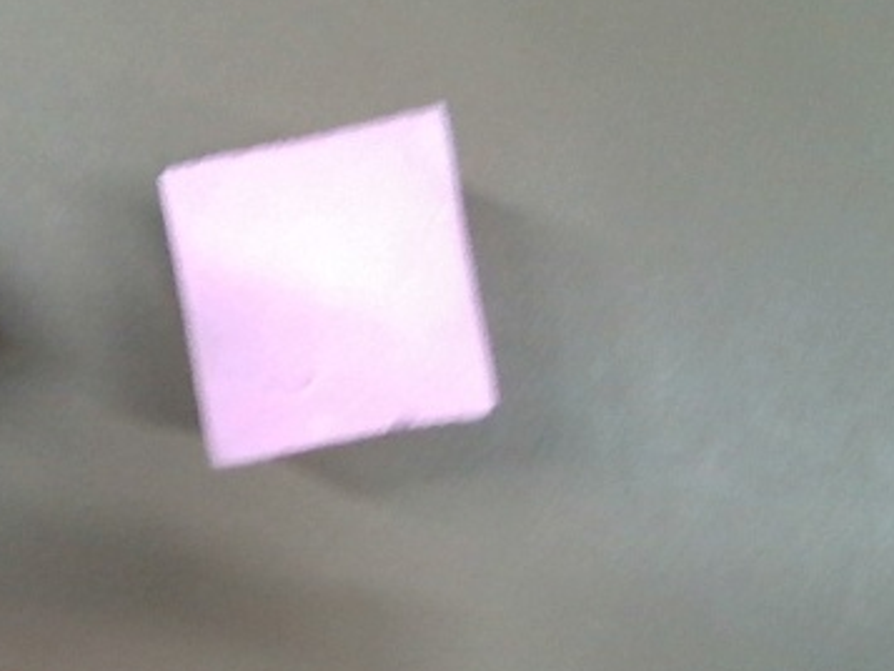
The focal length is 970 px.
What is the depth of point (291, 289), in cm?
19.6
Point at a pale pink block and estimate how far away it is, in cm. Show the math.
Pixel: (321, 249)
Edges: (300, 138), (355, 436)
Apparent size = √((355 - 300)² + (436 - 138)²) = 303 px
Actual size ≈ 6.1 cm
Distance from the camera = focal length × actual size / apparent size = 970 × 6.1 / 303 = 19.5 cm
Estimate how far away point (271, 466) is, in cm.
25.9
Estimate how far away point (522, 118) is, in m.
0.250
